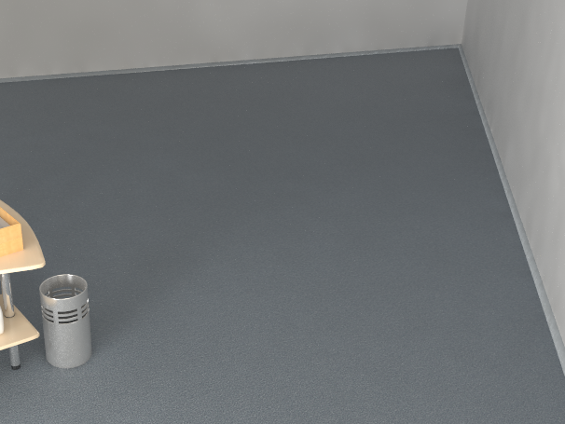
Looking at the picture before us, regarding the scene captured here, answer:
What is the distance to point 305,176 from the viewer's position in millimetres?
5649

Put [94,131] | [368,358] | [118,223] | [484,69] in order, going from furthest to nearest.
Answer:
1. [484,69]
2. [94,131]
3. [118,223]
4. [368,358]

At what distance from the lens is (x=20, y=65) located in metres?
7.18

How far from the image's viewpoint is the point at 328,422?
3.45 m

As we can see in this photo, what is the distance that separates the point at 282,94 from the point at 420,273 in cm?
302

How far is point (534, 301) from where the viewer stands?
14.3ft

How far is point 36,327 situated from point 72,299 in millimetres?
525

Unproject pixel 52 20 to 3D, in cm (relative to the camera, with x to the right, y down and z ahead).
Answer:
(-201, -167, 712)

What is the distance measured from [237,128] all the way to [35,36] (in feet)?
7.02

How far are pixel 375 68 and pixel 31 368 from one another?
17.0 feet

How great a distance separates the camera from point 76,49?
7.30m

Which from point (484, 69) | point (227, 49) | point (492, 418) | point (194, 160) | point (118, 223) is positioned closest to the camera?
point (492, 418)

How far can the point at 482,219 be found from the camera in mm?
5193

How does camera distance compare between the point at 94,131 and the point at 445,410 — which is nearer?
the point at 445,410

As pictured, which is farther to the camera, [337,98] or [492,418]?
[337,98]

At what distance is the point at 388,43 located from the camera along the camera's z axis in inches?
332

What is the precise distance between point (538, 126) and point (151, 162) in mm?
2542

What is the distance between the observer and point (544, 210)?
4.60m

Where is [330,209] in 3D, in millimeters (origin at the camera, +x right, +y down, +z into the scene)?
(299, -18, 5221)

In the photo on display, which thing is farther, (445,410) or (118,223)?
(118,223)

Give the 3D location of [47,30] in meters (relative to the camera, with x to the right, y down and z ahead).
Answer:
(-2.07, -1.60, 7.14)

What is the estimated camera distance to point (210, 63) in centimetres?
781

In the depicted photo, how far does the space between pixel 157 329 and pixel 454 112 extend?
3.86m
